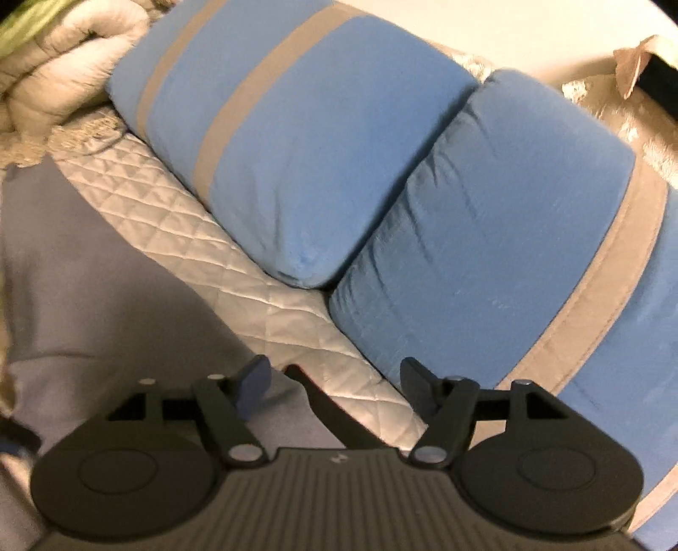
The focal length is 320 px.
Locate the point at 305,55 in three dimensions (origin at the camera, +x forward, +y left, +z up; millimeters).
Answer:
(277, 34, 255)

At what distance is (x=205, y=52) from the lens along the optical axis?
314 mm

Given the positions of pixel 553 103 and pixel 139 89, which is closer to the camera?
pixel 553 103

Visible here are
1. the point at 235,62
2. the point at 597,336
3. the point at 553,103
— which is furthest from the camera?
the point at 235,62

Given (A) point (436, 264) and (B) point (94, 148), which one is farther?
(B) point (94, 148)

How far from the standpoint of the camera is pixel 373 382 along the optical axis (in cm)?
28.2

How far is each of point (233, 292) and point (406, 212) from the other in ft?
0.60

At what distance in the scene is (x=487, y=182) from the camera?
217 mm

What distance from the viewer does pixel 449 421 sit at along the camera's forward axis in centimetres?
6.8

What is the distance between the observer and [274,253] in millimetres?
298

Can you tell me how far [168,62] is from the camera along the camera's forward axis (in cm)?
33.5

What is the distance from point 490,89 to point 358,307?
245 mm

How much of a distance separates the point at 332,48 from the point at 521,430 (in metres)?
0.36

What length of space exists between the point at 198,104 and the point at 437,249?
13.17 inches

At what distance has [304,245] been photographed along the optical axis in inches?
11.38

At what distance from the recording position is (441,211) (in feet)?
0.77

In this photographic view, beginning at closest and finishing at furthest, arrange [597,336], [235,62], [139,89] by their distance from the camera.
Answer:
[597,336] → [235,62] → [139,89]

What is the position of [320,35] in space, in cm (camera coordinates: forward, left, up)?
(27.3, 1.9, 28.6)

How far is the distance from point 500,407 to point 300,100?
1.030 feet

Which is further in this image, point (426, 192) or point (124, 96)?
point (124, 96)

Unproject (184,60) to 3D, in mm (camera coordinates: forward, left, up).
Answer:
(325, 220, 327)

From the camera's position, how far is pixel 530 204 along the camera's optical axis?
0.20m

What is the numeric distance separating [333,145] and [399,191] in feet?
0.25
